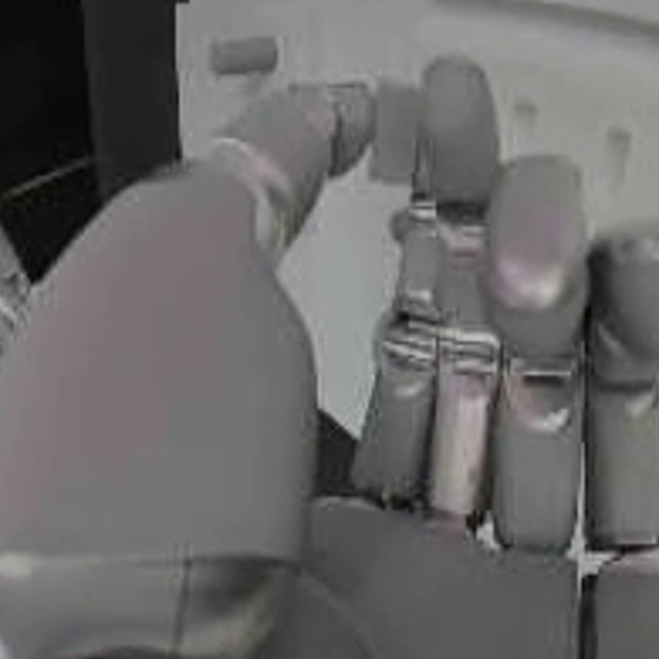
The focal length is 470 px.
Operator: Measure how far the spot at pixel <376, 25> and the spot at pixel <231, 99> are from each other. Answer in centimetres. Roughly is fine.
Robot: ~12 cm.
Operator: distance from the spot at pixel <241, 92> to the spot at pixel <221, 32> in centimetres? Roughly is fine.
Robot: ~4 cm.
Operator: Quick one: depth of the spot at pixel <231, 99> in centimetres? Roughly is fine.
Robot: ~28 cm.
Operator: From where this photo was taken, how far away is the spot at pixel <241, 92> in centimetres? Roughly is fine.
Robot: ~27 cm.
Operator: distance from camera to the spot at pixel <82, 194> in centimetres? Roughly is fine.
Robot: ~138 cm.
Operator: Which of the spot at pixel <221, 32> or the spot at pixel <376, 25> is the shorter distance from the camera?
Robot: The spot at pixel <376, 25>.
